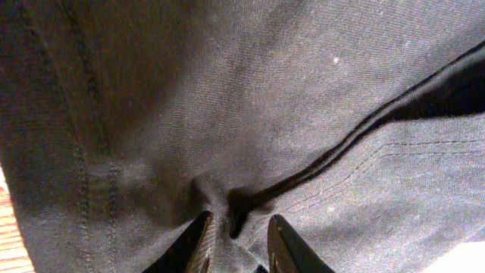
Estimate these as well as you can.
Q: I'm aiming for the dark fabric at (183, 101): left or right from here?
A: Easy: left.
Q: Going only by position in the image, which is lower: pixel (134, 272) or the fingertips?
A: In the image, pixel (134, 272) appears lower than the fingertips.
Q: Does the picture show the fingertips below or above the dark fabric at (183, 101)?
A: The fingertips appear below the dark fabric at (183, 101) in the picture.
